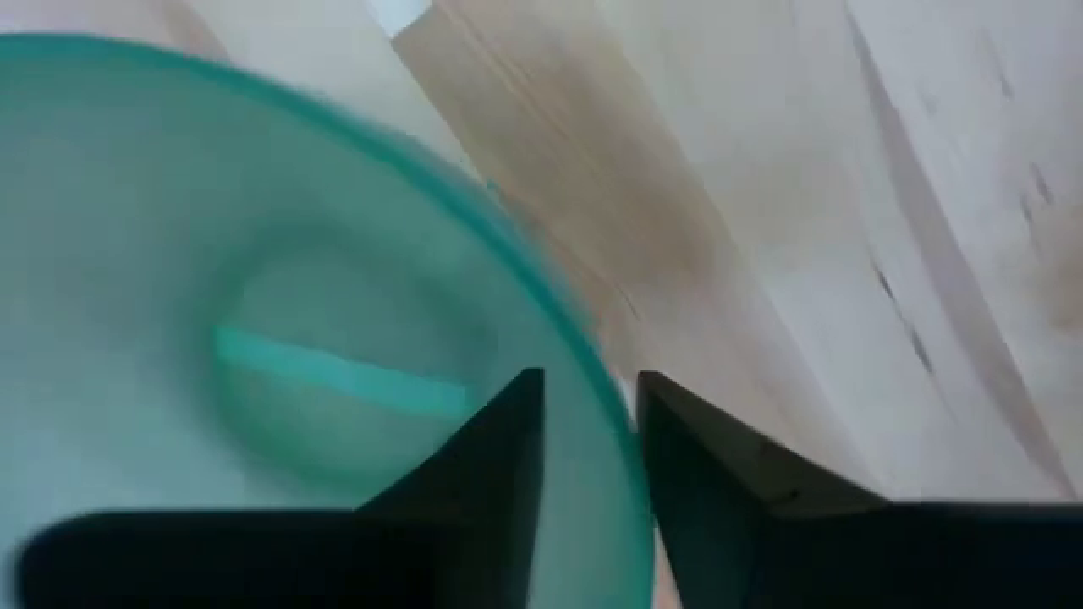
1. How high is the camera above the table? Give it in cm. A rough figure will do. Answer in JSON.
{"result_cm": 14}
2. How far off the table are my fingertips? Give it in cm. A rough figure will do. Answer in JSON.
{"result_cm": 4}
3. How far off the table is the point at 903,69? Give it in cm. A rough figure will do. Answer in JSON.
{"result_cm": 0}
